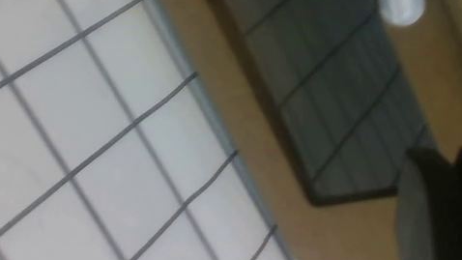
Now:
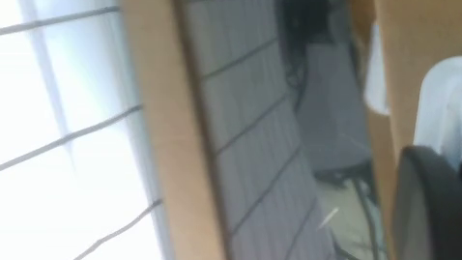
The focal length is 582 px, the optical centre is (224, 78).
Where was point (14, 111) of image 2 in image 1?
[83, 111]
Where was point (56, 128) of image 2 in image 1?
[124, 114]
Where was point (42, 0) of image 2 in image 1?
[81, 9]
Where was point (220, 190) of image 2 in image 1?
[282, 134]
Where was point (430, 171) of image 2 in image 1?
on the gripper
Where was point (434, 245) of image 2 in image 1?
on the gripper
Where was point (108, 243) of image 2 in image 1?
[198, 197]
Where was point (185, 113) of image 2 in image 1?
[232, 73]
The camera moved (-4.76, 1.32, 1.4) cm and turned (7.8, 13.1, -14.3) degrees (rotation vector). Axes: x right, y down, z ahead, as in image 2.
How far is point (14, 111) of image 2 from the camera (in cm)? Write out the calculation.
Same point in image 1: (83, 111)
Lens distortion: small
With the camera's turn undone = (83, 111) rotated by (-7.8, -13.1, 14.3) degrees = (-86, 140)
Parallax in x = -86 − 14 = -100 px
Pixels from centre = -86 − 224 = -310 px
Depth = (focal length × move right − pixels from centre × move ahead) / parallax = (582 × (-4.76) − (-310) × 1.4) / (-100) = (-2770.32 − (-434)) / (-100) = -2336.32 / (-100) = 23.4 cm
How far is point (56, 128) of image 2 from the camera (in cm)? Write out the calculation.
Same point in image 1: (124, 114)
Lens distortion: small
With the camera's turn undone = (124, 114) rotated by (-7.8, -13.1, 14.3) degrees = (-40, 154)
Parallax in x = -40 − 56 = -96 px
Pixels from centre = -40 − 224 = -264 px
Depth = (focal length × move right − pixels from centre × move ahead) / parallax = (582 × (-4.76) − (-264) × 1.4) / (-96) = (-2770.32 − (-369.6)) / (-96) = -2400.72 / (-96) = 25.0 cm
